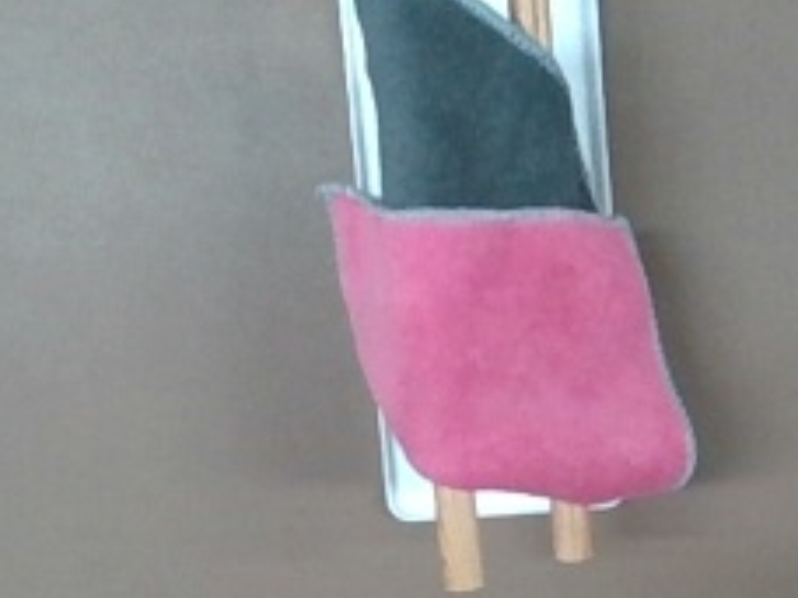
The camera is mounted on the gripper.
> Teleop here, how wide is the pink cloth near column 502, row 323 so I can set the jaws?
11.5 centimeters
